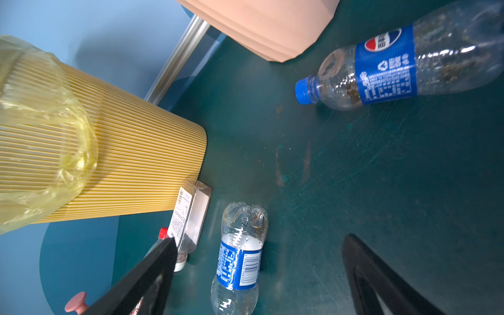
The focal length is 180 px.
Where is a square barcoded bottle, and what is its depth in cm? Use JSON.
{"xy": [188, 218], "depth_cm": 32.8}
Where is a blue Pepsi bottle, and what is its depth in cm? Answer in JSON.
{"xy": [395, 68], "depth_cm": 14.3}
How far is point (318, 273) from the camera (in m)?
0.20
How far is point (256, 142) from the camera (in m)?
0.31
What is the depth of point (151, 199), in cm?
34.3
